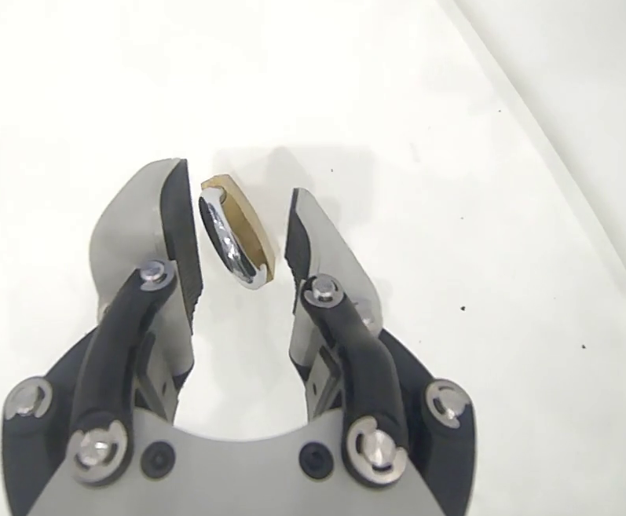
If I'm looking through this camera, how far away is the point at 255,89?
158 mm

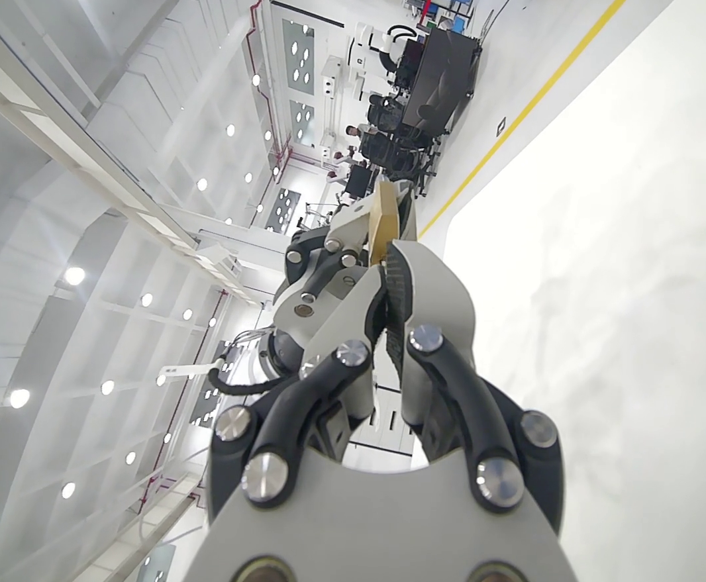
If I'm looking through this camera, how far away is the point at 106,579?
4355 mm

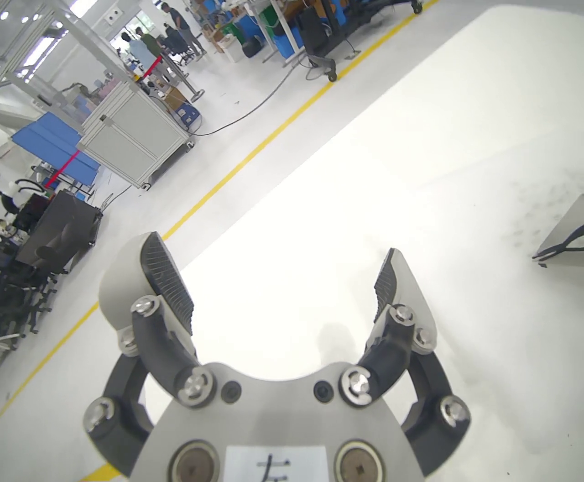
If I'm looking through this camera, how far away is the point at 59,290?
2950 mm

